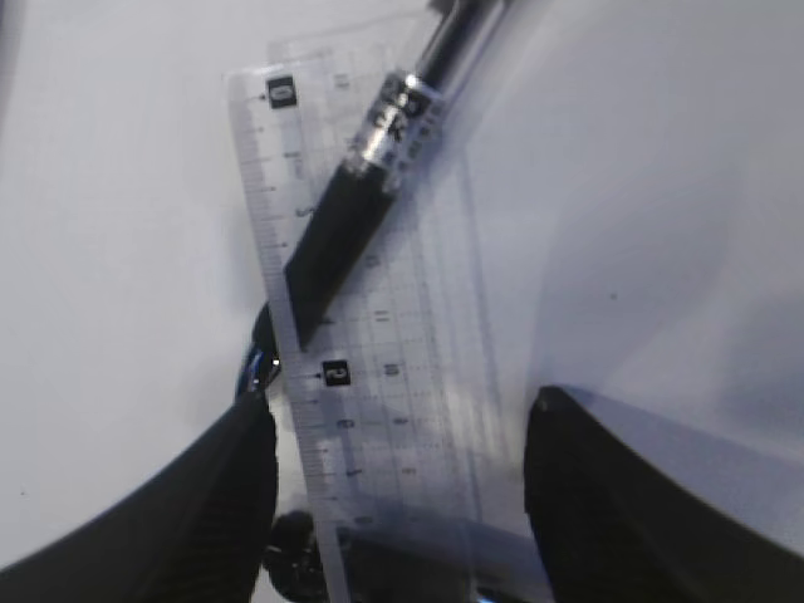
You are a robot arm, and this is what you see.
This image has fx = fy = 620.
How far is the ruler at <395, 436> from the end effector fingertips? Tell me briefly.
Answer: Looks like 0.006 meters.
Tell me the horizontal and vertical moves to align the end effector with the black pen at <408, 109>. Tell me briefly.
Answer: 0.002 meters to the right and 0.056 meters up, then it's aligned.
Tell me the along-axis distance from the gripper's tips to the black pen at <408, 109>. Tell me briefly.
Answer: Estimated 0.007 meters.
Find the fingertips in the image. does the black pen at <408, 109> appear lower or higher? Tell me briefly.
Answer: In the image, the black pen at <408, 109> appears higher than the fingertips.
